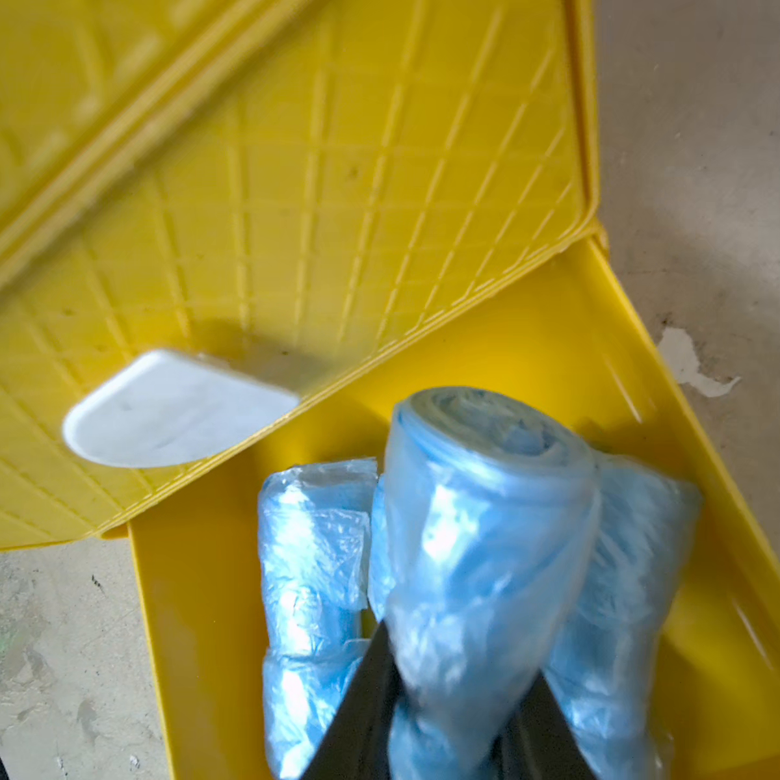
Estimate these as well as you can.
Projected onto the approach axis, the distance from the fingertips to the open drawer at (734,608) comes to 4 centimeters.
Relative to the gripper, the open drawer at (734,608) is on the right.
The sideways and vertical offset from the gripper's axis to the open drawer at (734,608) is 9 centimeters to the right and 4 centimeters down.
